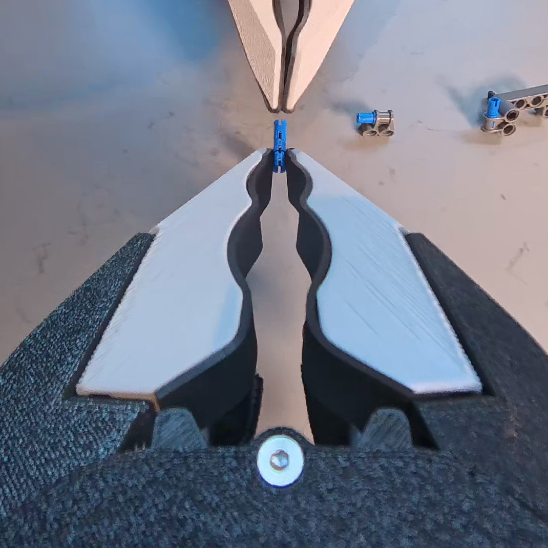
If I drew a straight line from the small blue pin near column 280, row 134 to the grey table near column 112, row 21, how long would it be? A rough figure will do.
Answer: Around 13 centimeters.
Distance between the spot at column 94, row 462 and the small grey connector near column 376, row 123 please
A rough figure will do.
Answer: Around 16 centimeters.
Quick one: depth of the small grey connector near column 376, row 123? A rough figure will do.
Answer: Around 18 centimeters.
